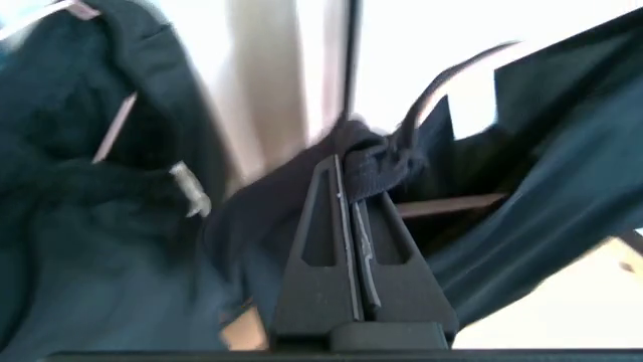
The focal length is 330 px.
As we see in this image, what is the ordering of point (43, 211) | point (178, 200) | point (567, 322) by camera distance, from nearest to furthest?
1. point (43, 211)
2. point (178, 200)
3. point (567, 322)

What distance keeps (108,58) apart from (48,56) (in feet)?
0.16

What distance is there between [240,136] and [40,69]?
40.8 centimetres

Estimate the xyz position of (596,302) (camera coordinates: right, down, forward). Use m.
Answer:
(1.041, 0.454, 1.207)

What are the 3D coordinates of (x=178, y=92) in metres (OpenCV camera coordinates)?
(-0.172, -0.110, 0.401)

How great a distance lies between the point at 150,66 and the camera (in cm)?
36.0

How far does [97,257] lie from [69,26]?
0.22 m

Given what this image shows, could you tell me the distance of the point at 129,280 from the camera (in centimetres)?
28.5

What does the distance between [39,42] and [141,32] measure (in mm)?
92

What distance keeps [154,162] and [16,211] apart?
137mm

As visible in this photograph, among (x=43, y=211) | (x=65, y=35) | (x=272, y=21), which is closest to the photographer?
(x=43, y=211)

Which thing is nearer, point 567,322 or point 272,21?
point 272,21

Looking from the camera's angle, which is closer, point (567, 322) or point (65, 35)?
point (65, 35)

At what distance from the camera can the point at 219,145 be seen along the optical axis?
595mm

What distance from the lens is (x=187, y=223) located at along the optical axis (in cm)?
42.2

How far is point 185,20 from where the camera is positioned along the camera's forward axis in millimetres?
444

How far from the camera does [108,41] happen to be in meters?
0.33

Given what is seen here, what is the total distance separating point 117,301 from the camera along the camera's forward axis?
27.4cm

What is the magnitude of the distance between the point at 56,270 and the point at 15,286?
0.073 ft

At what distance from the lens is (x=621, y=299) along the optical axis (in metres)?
1.21

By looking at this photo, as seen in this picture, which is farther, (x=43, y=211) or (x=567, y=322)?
(x=567, y=322)

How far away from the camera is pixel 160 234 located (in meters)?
0.35

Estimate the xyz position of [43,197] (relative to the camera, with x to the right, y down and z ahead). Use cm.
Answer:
(-19.7, 1.2, 23.3)
